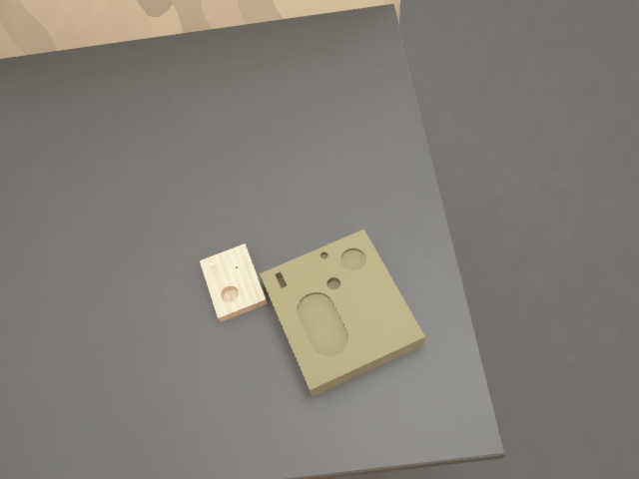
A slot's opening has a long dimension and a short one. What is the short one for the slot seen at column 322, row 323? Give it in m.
0.045
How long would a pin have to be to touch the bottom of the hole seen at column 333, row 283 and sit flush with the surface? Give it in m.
0.011
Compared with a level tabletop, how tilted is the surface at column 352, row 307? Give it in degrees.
0
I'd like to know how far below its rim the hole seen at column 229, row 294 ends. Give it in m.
0.012
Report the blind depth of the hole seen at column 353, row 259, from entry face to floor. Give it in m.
0.006
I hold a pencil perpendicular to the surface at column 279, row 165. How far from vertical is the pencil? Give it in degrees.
0
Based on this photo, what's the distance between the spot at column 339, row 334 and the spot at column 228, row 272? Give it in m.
0.169
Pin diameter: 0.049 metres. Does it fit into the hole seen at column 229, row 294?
no
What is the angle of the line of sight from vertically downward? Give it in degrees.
30
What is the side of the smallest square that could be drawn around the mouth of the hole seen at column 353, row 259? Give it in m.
0.032
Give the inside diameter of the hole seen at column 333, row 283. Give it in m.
0.017
